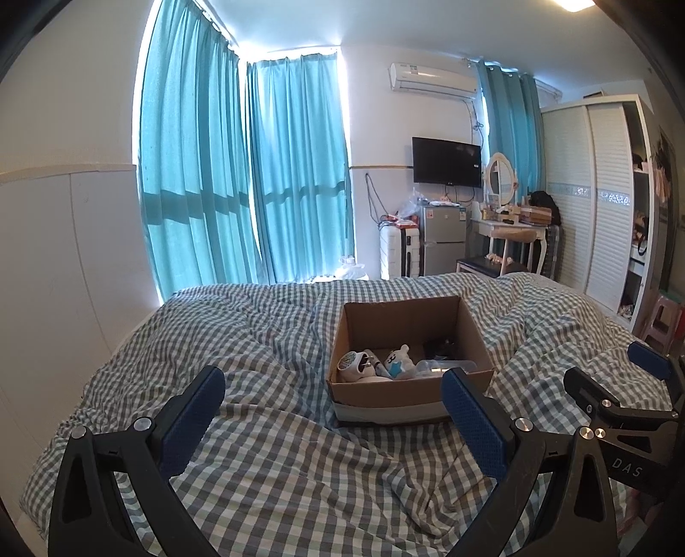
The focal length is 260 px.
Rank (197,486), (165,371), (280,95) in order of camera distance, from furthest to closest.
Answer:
(280,95) → (165,371) → (197,486)

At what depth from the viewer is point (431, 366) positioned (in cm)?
34.5

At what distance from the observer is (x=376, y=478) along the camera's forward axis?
256mm

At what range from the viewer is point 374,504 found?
207 mm

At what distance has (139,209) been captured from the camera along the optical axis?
29.10 inches

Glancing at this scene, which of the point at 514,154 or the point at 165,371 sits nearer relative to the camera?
the point at 165,371

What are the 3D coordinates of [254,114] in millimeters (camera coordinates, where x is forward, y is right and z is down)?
(1991, -740, -1699)

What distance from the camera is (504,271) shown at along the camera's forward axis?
1.42m

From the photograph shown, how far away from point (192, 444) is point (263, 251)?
2524mm

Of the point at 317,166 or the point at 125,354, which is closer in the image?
the point at 125,354

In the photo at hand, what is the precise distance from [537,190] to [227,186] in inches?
122.77

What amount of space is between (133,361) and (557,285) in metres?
1.26

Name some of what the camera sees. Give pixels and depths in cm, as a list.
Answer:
- open cardboard box (385, 393): 30.7 cm
- white-and-blue plush (395, 359): 41.8 cm

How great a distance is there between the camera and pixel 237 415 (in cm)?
28.6

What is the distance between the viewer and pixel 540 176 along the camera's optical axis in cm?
204.5

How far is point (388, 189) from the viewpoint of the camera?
2257 millimetres

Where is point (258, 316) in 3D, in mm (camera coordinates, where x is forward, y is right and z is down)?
(667, -191, 60)

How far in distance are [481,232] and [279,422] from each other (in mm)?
2433
